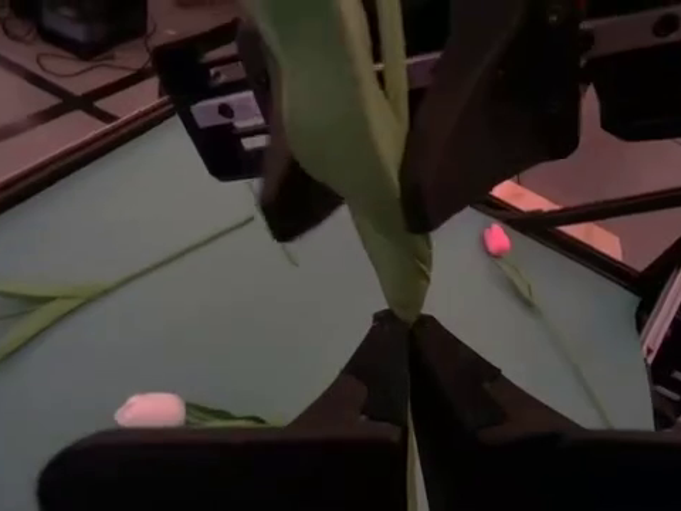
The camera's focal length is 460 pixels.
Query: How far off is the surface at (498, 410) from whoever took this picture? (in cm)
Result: 6.1 centimeters
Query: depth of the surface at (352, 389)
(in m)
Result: 0.069 meters
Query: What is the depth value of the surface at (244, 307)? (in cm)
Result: 47.2 centimeters
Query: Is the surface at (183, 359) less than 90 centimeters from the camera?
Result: yes
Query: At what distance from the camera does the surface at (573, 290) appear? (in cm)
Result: 65.0 centimeters
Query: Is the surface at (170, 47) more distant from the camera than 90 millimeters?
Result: yes
